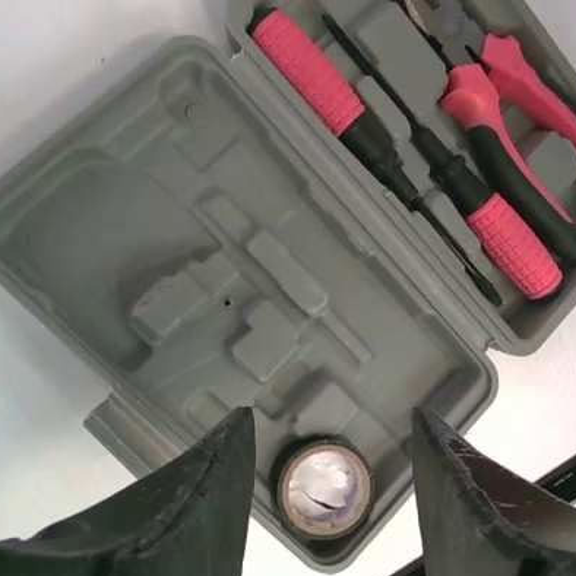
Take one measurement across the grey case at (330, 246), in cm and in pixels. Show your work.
True size ≈ 20.1 cm
Opposite edges: (167, 44), (472, 421)
Size in the image = √((472 - 167)² + (421 - 44)²) = 485 px
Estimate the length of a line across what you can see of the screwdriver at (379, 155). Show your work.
True size ≈ 1.6 cm
Opposite edges: (365, 168), (392, 145)
Size in the image = √((392 - 365)² + (168 - 145)²) = 35 px
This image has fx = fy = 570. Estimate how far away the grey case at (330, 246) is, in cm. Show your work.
Distance from the camera = focal length × true size / size in the image = 570 × 20.1 / 485 = 23.6 cm
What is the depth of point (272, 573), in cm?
25.8
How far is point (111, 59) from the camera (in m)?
0.233
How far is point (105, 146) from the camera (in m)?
0.219
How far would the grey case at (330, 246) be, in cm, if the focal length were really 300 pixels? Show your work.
Distance from the camera = focal length × true size / size in the image = 300 × 20.1 / 485 = 12.4 cm
